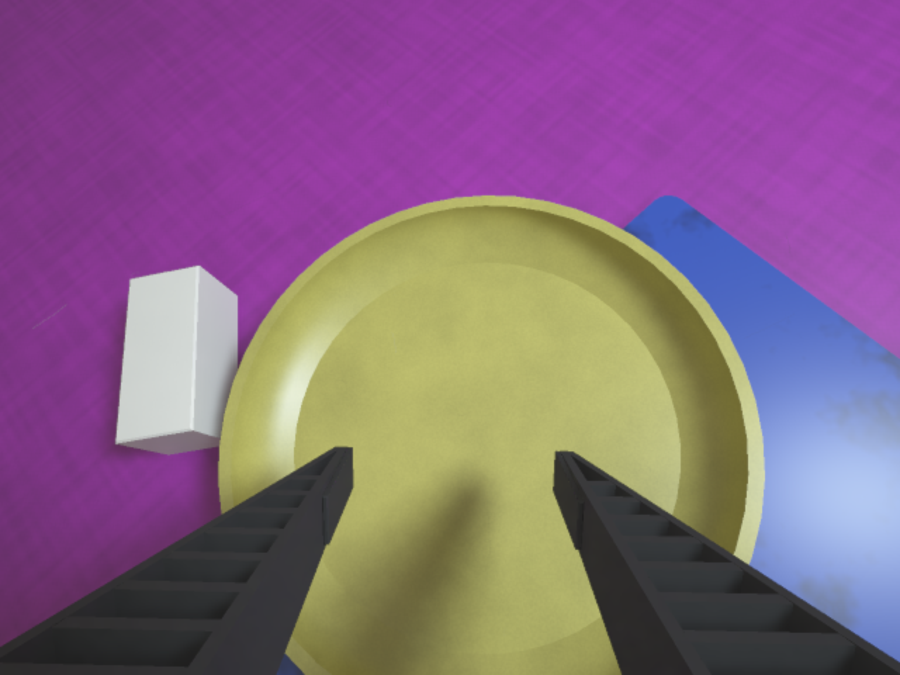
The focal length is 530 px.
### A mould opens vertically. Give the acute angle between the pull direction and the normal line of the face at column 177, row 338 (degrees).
0

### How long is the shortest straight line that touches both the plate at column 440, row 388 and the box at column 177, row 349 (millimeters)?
9

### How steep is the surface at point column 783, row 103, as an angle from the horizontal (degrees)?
0

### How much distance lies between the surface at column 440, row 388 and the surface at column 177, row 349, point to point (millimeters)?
105

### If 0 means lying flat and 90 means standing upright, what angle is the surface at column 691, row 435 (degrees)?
33

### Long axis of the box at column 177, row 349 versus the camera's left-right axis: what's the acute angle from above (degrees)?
82

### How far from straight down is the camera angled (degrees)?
21

